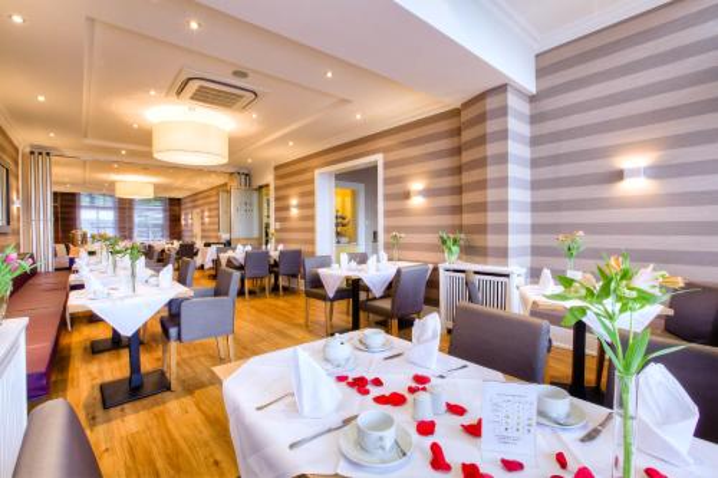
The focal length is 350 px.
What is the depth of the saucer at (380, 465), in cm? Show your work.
Opposite edges: (338, 448), (412, 448)
Actual span ~ 16.8 cm
Span in pixels = 412 - 338 = 74 px
Depth = focal length * actual span / span in pixels = 350 * 16.8 / 74 = 79.5 cm
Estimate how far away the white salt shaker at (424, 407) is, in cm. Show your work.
Opposite edges: (423, 391), (423, 420)
Actual span ~ 7.8 cm
Span in pixels = 420 - 391 = 29 px
Depth = focal length * actual span / span in pixels = 350 * 7.8 / 29 = 94.1 cm
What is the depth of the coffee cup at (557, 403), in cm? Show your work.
Opposite edges: (554, 386), (554, 421)
Actual span ~ 9.3 cm
Span in pixels = 421 - 386 = 35 px
Depth = focal length * actual span / span in pixels = 350 * 9.3 / 35 = 93.0 cm
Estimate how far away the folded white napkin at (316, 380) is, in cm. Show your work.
Opposite edges: (300, 348), (316, 417)
Actual span ~ 20.3 cm
Span in pixels = sqrt((316 - 300)**2 + (417 - 348)**2) = 71 px
Depth = focal length * actual span / span in pixels = 350 * 20.3 / 71 = 100.1 cm
